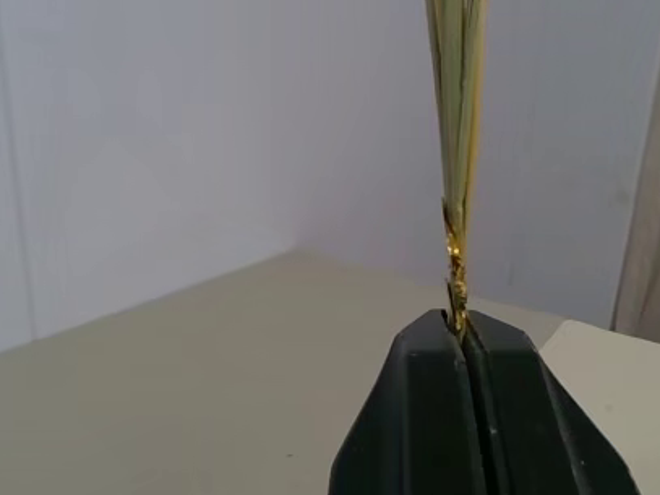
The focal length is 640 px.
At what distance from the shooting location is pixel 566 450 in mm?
62

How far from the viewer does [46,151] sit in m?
0.588

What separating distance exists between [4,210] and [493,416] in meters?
0.582

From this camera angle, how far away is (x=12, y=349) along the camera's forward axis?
0.597m

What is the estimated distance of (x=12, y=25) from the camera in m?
0.548

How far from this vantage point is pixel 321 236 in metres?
0.905

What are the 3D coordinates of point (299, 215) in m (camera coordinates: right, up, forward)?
(-0.039, 0.042, 0.864)

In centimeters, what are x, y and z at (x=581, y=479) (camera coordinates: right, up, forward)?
(2.4, -2.3, 5.9)

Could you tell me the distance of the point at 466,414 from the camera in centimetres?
6.6

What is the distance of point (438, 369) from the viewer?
0.238ft

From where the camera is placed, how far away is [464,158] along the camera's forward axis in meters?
0.081
